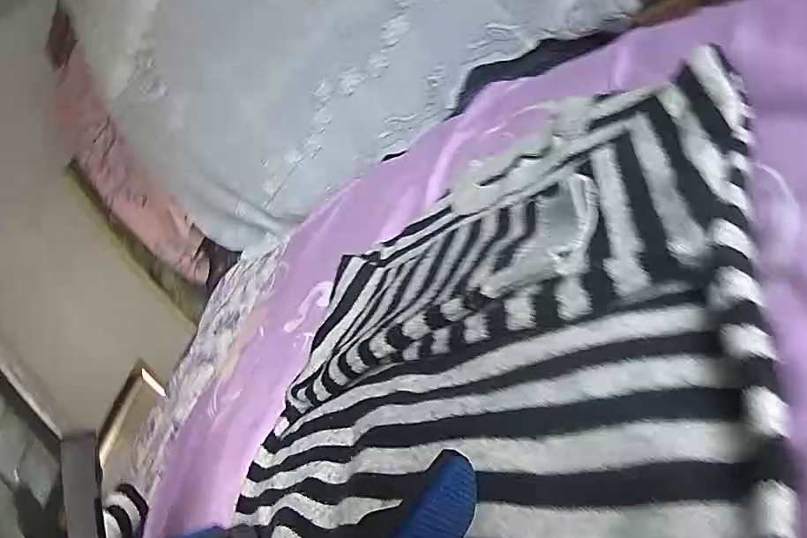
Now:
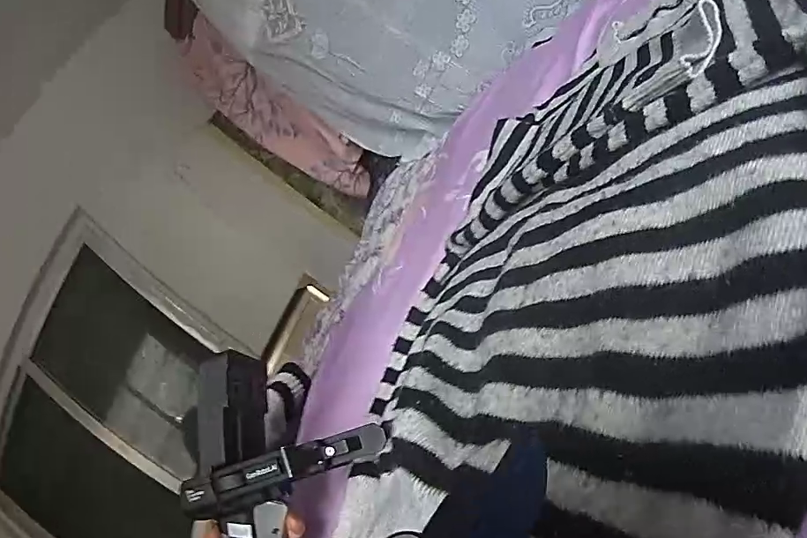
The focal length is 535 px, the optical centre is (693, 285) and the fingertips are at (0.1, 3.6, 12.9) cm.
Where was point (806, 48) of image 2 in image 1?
[695, 269]
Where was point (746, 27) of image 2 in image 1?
[623, 219]
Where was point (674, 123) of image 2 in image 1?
[542, 331]
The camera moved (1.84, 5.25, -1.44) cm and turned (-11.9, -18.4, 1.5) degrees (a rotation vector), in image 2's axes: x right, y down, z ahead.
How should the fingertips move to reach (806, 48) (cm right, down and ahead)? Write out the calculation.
Same point in image 1: (695, 269)
Lens distortion: too large to triangulate
Depth by eye ≈ 21.6 cm
Right of the camera ≈ 5.0 cm
Down from the camera ≈ -10.5 cm
From the fingertips = (right, down, depth) - fingertips = (5.0, -10.5, 21.6) - (0.1, 3.6, 12.9) = (4.9, -14.1, 8.7) cm
Is that point where the fingertips would close? no
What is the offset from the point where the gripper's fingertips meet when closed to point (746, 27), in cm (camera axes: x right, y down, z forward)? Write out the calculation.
Same point in image 1: (623, 219)
Lens distortion: too large to triangulate
Depth by eye ≈ 26.4 cm
Right of the camera ≈ 2.9 cm
Down from the camera ≈ -13.9 cm
From the fingertips = (right, down, depth) - fingertips = (2.9, -13.9, 26.4) - (0.1, 3.6, 12.9) = (2.8, -17.5, 13.5) cm
Is that point where the fingertips would close? no
